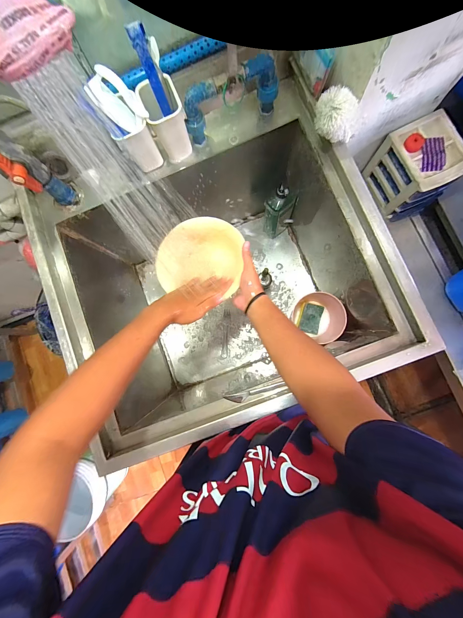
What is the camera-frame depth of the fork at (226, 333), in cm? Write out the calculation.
Edges: (227, 308), (224, 358)
True span across the line of sight ≈ 18.7 cm
Span in pixels = √((227 − 224)² + (358 − 308)²) = 50 px
Focal length ≈ 240 px
Depth = focal length × true span / span in pixels = 240 × 18.7 / 50 = 89.8 cm
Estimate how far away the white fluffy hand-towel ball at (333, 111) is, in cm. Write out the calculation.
Edges: (335, 85), (335, 143)
True span across the line of sight ≈ 10.8 cm
Span in pixels = 143 − 85 = 58 px
Depth = focal length × true span / span in pixels = 240 × 10.8 / 58 = 44.7 cm
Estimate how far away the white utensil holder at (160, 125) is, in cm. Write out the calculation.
Edges: (147, 79), (176, 163)
True span across the line of sight ≈ 18.6 cm
Span in pixels = √((176 − 147)² + (163 − 79)²) = 89 px
Depth = focal length × true span / span in pixels = 240 × 18.6 / 89 = 50.2 cm
